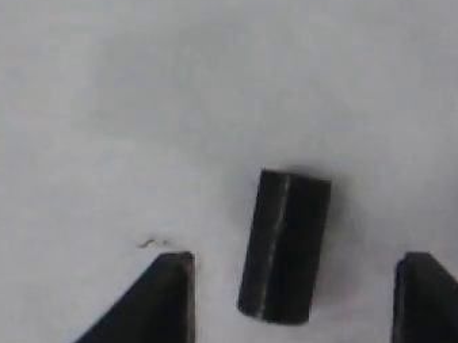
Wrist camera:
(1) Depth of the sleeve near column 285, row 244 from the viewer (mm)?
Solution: 158 mm
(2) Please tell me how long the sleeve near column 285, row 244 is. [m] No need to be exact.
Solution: 0.04 m
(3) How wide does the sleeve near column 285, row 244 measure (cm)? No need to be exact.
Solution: 2 cm
